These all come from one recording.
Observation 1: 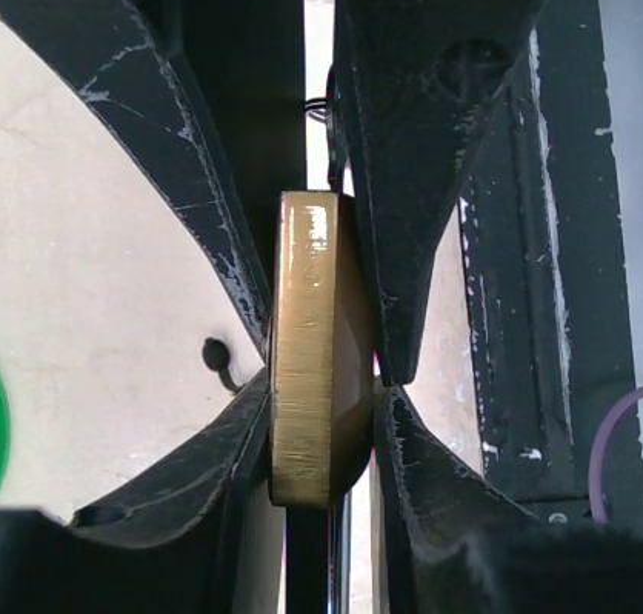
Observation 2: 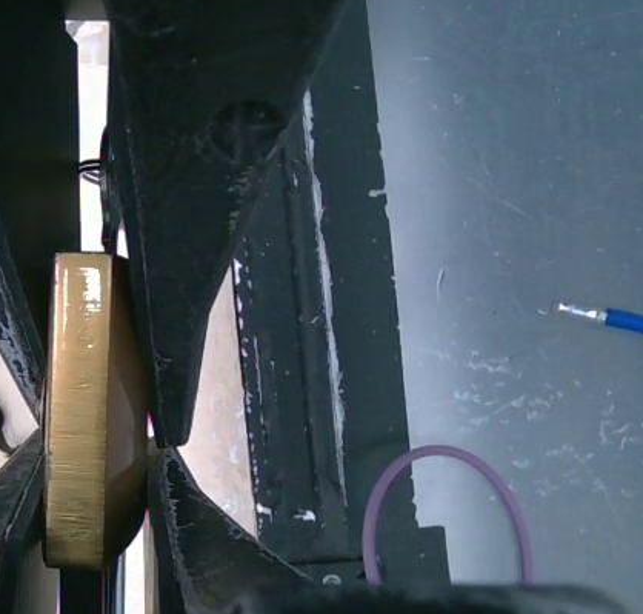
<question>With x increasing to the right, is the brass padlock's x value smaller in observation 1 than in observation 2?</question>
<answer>no</answer>
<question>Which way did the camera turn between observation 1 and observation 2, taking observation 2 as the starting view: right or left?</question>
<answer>left</answer>
